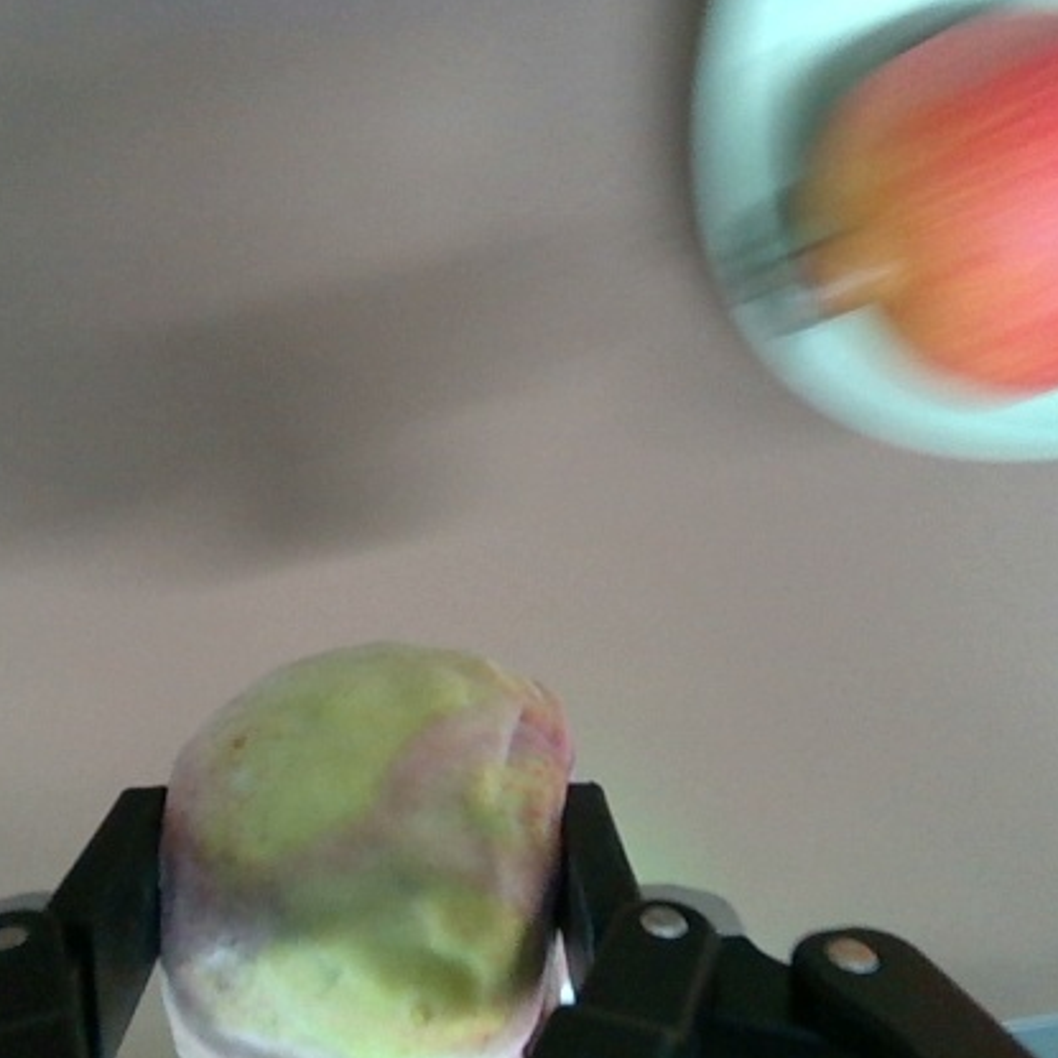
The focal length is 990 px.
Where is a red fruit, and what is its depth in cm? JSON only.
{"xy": [1018, 184], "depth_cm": 17.1}
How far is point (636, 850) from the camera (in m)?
0.443
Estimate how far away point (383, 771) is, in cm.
13.6
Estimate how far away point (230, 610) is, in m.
0.320
